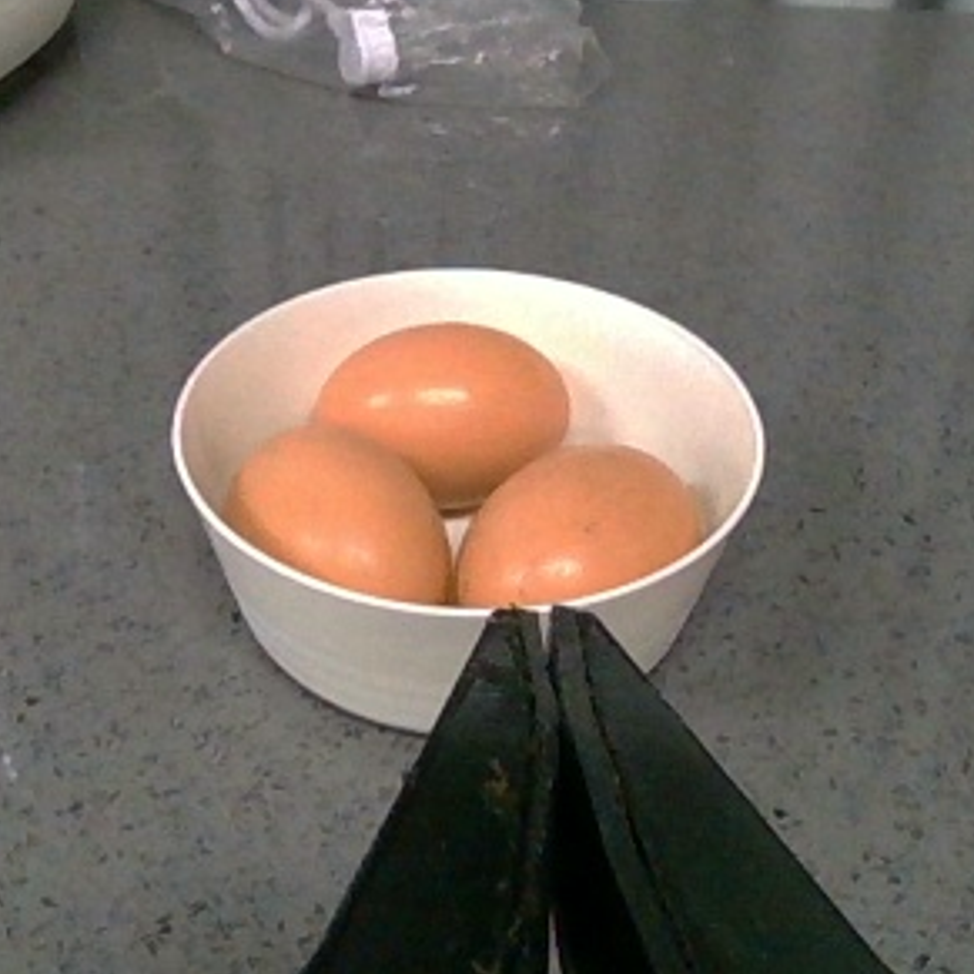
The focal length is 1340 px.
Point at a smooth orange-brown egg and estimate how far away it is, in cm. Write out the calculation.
Pixel: (597, 517)
Endpoints: (460, 560), (683, 486)
Span in pixels = √((683 - 460)² + (560 - 486)²) = 235 px
Real span ≈ 4.5 cm
Distance = focal length × real span / span in pixels = 1340 × 4.5 / 235 = 25.7 cm
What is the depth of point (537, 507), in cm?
25.0
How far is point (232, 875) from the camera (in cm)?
23.1
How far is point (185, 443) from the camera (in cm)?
26.2
